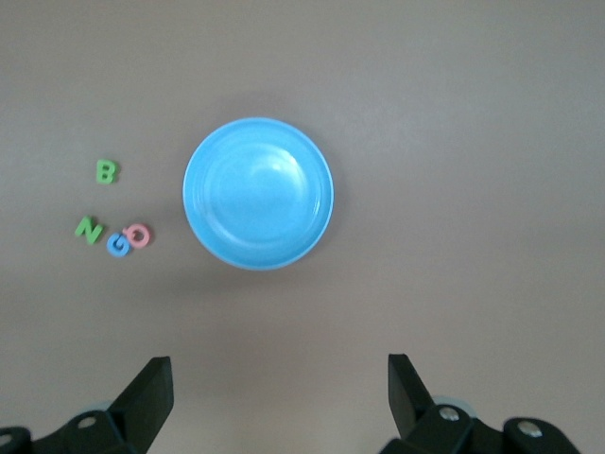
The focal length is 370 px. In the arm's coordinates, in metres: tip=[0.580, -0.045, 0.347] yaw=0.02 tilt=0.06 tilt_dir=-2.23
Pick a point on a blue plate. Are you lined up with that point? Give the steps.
Blue plate: at (258, 193)
Where the gripper would land: (304, 230)
Gap right in the image: about -0.062 m
Gap up in the image: about 0.051 m
Image right, in the arm's axes = (cos(yaw), sin(yaw)) = (cos(0.02), sin(0.02)) = (1.000, 0.020)
Image up, in the arm's axes = (-sin(yaw), cos(yaw)) = (-0.020, 1.000)
Move = gap right * image right + gap up * image up = -0.062 * (1.000, 0.020) + 0.051 * (-0.020, 1.000) = (-0.063, 0.050) m
Goal = tip + move = (0.580, -0.045) + (-0.063, 0.050) = (0.517, 0.005) m
Length of the move = sqrt((-0.063)^2 + 0.050^2) = 0.080 m
Lined up (within 0.02 m)? 0.080 >= 0.02, so no
